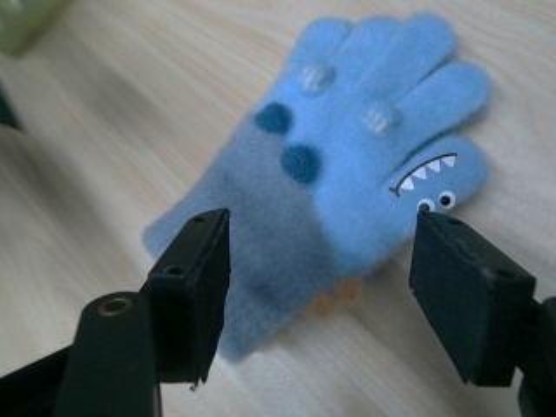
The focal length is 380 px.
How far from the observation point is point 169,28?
0.201 meters

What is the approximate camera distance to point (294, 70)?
14.5 centimetres

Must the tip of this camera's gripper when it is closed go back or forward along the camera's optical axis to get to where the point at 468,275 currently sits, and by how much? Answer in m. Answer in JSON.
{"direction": "back", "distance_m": 0.041}

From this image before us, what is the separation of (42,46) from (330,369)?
0.823ft

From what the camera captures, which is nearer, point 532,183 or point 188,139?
point 532,183

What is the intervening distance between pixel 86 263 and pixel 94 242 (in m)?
0.010

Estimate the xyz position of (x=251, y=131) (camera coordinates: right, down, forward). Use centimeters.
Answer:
(-1.0, -2.9, 14.1)

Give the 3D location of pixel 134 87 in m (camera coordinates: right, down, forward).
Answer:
(-0.075, -0.063, 0.198)

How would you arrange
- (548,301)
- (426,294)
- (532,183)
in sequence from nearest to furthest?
1. (548,301)
2. (426,294)
3. (532,183)

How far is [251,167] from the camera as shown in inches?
5.52

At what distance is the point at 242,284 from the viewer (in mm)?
131

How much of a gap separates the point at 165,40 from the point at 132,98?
0.035 meters

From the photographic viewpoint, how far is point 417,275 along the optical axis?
91mm

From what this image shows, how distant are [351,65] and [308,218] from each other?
6.2 centimetres

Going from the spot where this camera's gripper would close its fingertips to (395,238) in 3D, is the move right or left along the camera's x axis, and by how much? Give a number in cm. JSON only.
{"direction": "right", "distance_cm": 2.8}

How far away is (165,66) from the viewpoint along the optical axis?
194mm

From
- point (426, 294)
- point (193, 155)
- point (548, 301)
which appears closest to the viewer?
point (548, 301)

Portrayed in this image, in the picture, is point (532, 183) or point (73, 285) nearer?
point (532, 183)

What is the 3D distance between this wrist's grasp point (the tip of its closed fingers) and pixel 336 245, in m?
0.020

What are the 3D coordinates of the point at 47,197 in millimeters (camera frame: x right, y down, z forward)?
(-121, -6, 199)

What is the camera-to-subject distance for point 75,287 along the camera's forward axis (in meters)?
0.177

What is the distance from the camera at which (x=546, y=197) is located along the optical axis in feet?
0.394

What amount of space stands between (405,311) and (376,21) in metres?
0.110

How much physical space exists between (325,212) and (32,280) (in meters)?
0.152

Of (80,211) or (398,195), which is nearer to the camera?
(398,195)

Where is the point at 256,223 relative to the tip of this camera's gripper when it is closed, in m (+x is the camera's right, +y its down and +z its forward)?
(-0.018, -0.001, 0.024)

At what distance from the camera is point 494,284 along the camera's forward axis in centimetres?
6.4
